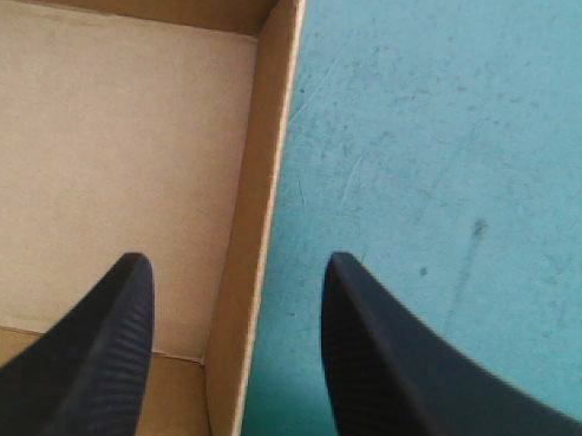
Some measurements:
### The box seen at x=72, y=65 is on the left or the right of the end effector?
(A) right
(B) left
B

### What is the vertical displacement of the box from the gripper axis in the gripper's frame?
Up: 0.2 inches.

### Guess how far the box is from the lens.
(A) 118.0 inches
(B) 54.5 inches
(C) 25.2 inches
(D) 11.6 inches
D

